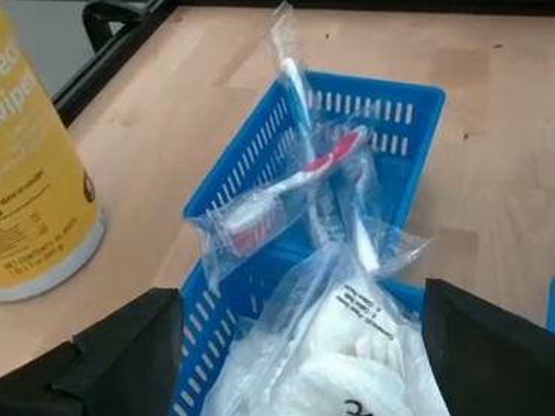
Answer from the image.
Prompt: I need the distance from the fingertips to the red handle near column 315, row 166.
Response: 17.9cm

